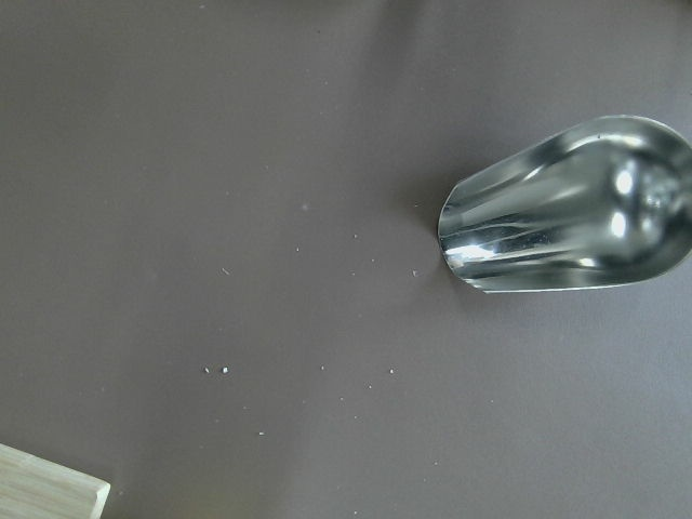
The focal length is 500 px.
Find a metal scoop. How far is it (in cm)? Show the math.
Position in the image: (587, 210)
Edge pixels: (562, 133), (569, 289)
Size in pixels = √((569 - 562)² + (289 - 133)²) = 156 px
Physical size ≈ 9.0 cm
Distance = focal length × physical size / size in pixels = 500 × 9.0 / 156 = 28.8 cm
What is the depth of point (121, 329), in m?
0.307
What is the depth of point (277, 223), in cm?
31.5
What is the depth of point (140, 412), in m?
0.303
